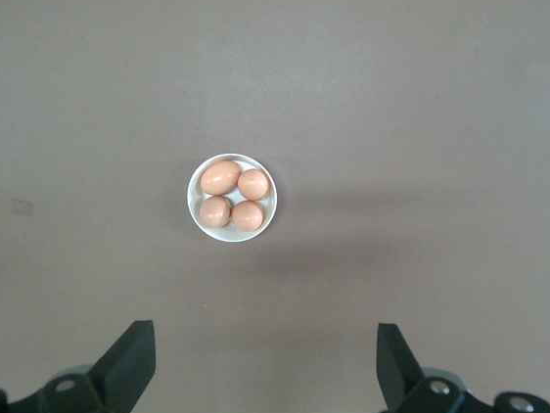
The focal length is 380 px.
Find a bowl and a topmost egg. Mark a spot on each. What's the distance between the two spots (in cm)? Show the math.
Bowl: at (230, 232), depth ~ 51.8 cm
Topmost egg: at (219, 178), depth ~ 50.5 cm
Gap across the image ~ 7.4 cm
Depth gap = 51.8 - 50.5 = 1.3 cm
Straight-line distance = sqrt(gap across the image**2 + depth gap**2) = sqrt(7.4**2 + 1.3**2) = 7.5 cm
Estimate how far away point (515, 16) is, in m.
0.51
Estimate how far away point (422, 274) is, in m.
0.57
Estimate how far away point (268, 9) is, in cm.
50.7
